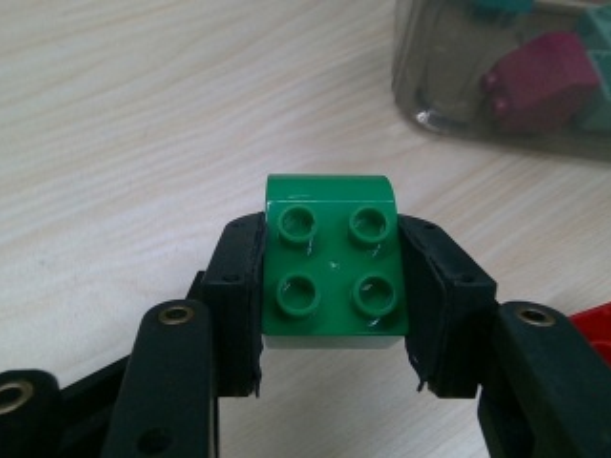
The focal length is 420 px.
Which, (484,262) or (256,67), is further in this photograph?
(256,67)

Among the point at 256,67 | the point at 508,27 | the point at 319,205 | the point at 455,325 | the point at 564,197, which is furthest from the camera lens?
the point at 256,67

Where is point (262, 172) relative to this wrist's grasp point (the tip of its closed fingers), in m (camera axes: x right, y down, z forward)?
(-0.026, -0.033, 0.072)

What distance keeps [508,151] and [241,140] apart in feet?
0.42

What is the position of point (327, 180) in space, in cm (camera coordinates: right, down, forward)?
(0.6, -1.3, 11.3)

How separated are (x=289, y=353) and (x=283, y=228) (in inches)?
2.72

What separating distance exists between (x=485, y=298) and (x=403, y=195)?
0.373 ft

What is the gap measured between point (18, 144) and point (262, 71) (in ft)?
0.40

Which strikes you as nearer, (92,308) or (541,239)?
(92,308)

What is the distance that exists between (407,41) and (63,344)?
0.18m

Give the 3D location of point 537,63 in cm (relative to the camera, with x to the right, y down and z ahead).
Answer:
(8.6, -6.1, 15.5)

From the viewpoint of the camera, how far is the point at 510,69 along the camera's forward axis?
0.16 meters

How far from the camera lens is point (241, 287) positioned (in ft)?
0.25

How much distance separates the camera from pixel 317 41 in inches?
9.11

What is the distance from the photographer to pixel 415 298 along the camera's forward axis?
8.9cm

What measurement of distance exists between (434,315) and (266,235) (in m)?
0.04

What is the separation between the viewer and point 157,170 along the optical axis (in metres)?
0.18

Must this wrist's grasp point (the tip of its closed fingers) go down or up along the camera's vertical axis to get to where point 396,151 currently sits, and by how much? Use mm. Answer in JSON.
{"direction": "up", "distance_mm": 44}

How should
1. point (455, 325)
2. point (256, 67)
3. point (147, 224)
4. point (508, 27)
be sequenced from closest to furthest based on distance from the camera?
point (455, 325) < point (508, 27) < point (147, 224) < point (256, 67)

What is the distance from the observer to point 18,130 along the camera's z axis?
0.19 m

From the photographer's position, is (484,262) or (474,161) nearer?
(484,262)

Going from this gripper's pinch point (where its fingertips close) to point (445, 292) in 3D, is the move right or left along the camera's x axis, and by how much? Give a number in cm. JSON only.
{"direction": "right", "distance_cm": 1.9}

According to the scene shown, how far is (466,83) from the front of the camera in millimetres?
169

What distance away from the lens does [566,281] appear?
171mm

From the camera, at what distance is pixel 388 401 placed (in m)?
0.14

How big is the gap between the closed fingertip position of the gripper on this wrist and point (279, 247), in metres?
0.02

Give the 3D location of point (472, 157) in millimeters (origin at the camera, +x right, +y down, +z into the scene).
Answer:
(79, -34, 199)
